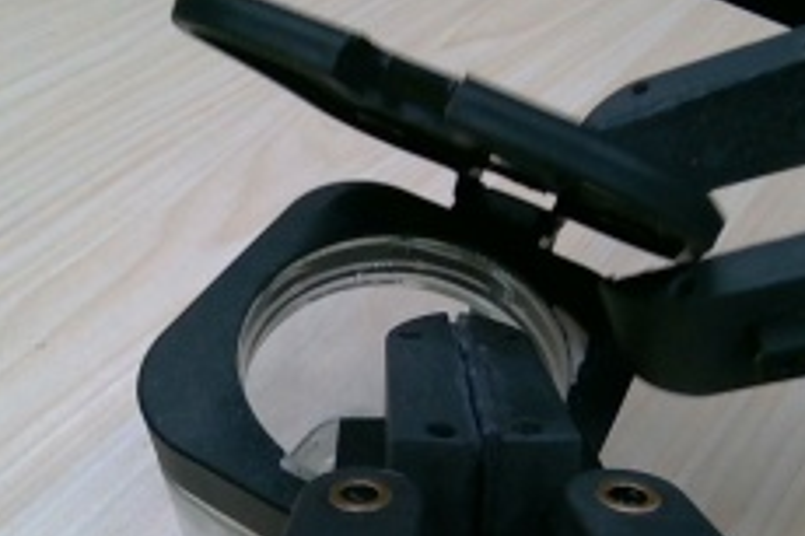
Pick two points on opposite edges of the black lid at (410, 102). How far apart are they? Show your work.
True size ≈ 8.7 cm
Edges: (176, 3), (714, 231)
Apparent size = √((714 - 176)² + (231 - 3)²) = 584 px
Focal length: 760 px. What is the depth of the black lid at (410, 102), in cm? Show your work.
Depth = focal length × true size / apparent size = 760 × 8.7 / 584 = 11.3 cm
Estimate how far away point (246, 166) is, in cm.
28.2
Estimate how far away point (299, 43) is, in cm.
11.0
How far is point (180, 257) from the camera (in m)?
0.251
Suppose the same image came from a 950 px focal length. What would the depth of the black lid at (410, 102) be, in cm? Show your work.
Depth = focal length × true size / apparent size = 950 × 8.7 / 584 = 14.2 cm
